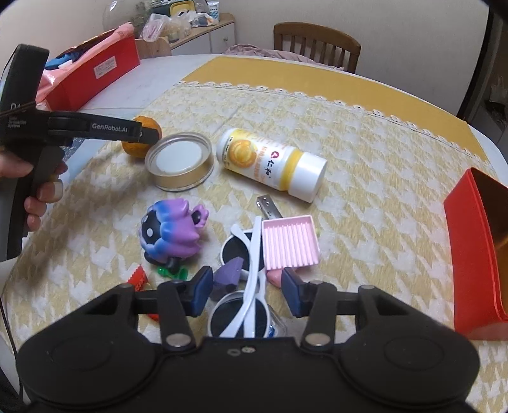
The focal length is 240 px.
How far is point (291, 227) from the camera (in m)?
0.194
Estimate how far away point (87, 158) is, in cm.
29.8
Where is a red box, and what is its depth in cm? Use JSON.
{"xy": [67, 88], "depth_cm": 36.2}
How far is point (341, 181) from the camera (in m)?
0.249
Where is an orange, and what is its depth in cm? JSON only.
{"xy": [135, 149], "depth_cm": 25.8}
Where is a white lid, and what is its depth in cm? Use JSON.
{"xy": [309, 171], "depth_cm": 20.0}
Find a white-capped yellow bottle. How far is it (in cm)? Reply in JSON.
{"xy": [277, 165], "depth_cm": 21.0}
